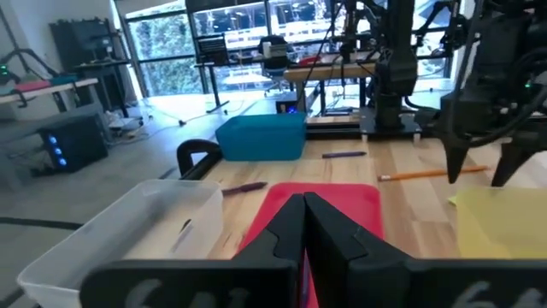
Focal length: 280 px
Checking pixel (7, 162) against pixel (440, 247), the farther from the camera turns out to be pixel (7, 162).
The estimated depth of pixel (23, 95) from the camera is 2.53m.
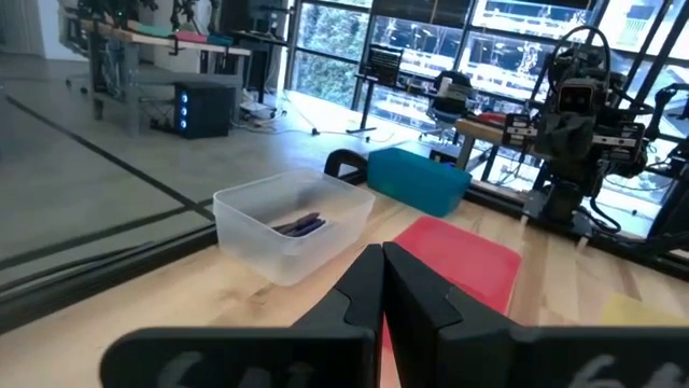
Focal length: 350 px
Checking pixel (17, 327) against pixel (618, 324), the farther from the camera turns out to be pixel (618, 324).
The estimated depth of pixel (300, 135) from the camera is 4.12m.
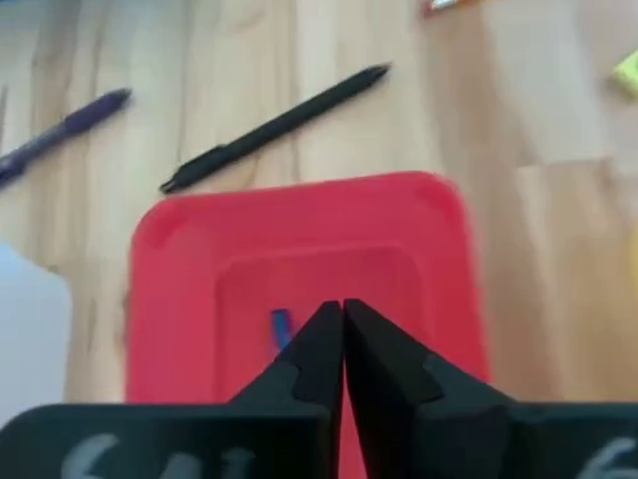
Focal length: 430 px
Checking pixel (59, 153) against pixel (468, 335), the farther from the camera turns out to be pixel (59, 153).
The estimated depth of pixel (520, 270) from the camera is 0.21m.
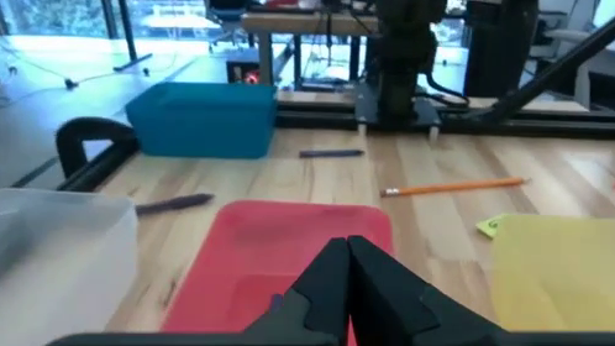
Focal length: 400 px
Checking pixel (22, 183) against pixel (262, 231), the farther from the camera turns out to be pixel (22, 183).
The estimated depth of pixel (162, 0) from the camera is 3.83m.
